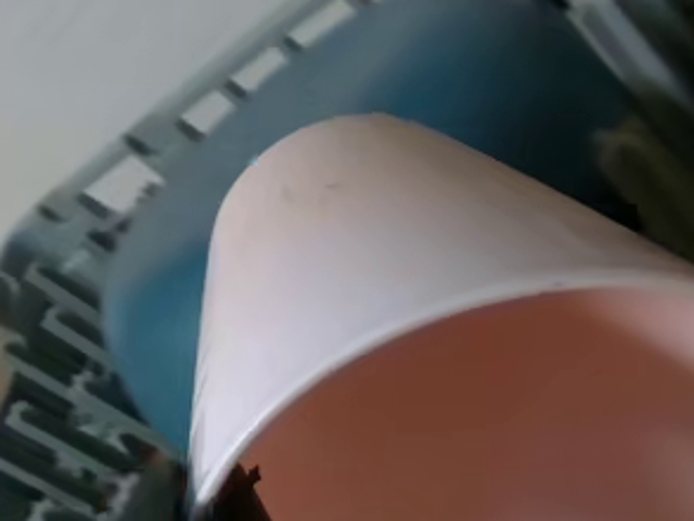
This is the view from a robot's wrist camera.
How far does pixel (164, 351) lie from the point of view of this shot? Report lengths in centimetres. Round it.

23 centimetres

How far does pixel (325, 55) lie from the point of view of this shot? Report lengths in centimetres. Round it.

28 centimetres

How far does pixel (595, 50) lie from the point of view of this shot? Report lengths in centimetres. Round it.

23 centimetres

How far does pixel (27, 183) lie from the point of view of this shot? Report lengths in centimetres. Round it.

61 centimetres

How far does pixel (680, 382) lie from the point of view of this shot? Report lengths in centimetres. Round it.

13 centimetres

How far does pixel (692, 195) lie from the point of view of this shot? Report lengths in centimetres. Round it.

19 centimetres

